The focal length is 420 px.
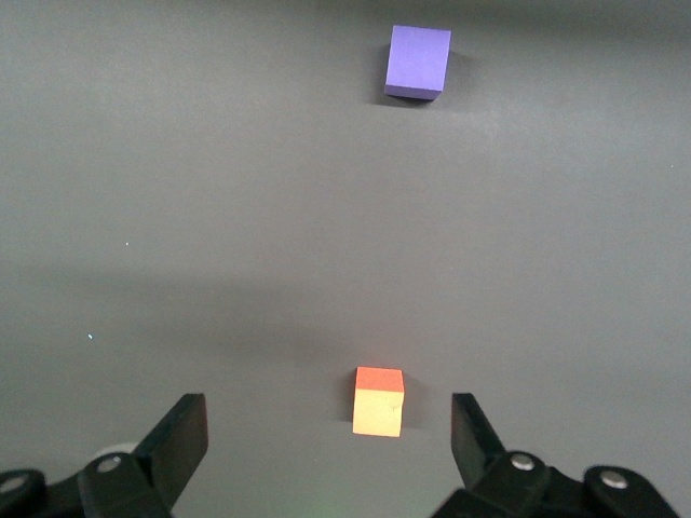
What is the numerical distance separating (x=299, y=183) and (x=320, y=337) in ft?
0.677

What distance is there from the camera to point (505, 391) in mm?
568

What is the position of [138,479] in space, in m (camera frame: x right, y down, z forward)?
(-0.053, 0.056, 0.105)

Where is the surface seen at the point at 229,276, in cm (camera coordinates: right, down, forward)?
(-15.9, 2.2, 55.9)

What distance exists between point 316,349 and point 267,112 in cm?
31.4

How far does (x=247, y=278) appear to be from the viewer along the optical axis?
558mm

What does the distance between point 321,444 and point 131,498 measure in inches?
21.78

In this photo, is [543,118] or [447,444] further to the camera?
[447,444]

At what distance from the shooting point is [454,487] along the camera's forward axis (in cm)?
60.5

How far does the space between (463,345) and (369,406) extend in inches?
5.90

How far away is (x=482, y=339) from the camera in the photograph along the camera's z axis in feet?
1.819

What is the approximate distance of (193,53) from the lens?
502 millimetres

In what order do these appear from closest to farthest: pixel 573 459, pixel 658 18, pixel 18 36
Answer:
1. pixel 658 18
2. pixel 18 36
3. pixel 573 459

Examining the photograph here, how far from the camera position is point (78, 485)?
0.346ft

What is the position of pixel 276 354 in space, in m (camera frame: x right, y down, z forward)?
(-0.099, 0.130, 0.578)

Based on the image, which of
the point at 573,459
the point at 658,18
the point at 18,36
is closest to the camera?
the point at 658,18

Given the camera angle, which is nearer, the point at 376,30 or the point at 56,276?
the point at 376,30

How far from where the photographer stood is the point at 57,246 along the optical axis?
1.857 feet

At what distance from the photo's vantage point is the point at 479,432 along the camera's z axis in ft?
0.399

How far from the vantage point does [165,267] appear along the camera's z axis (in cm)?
56.2

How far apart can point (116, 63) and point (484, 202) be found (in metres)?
0.486

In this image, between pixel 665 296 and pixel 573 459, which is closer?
pixel 665 296

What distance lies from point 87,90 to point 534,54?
0.544m
